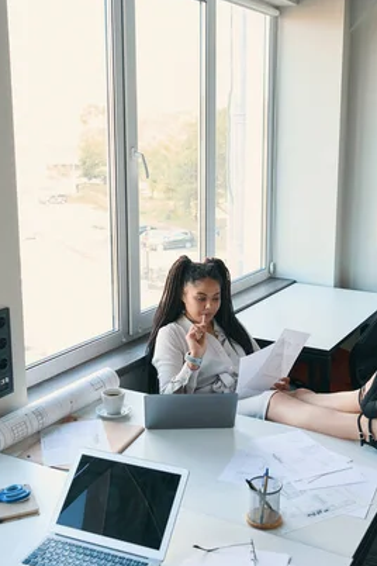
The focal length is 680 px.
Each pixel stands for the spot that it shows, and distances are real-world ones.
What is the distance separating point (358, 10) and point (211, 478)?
10.5ft

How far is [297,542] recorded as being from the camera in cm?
162

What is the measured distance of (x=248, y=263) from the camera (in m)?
4.29

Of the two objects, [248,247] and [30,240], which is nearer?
[30,240]

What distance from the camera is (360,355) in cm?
337

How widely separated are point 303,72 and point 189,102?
1.07 m

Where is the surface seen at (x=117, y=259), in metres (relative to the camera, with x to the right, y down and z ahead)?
(-0.31, -0.10, 2.98)

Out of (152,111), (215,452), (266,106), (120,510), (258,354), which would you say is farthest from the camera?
(266,106)

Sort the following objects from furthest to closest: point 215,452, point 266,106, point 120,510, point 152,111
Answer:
point 266,106 → point 152,111 → point 215,452 → point 120,510

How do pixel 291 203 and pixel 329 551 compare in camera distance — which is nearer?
pixel 329 551

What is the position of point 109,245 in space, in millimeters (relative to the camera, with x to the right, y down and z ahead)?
(-346, -163, 2964)

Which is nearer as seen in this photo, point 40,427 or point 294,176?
point 40,427

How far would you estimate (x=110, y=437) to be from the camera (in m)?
2.20

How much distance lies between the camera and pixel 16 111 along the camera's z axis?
2395mm

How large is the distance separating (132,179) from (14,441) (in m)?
1.29

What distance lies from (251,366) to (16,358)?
0.83 metres

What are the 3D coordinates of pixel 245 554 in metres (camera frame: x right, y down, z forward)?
(0.13, 0.62, 1.56)

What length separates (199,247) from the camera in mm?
3678

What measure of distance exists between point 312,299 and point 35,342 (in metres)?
1.89

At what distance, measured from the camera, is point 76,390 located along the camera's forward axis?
2.40 metres

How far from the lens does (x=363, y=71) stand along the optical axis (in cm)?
411

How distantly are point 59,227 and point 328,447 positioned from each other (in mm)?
1311

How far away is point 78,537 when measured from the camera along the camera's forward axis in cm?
157
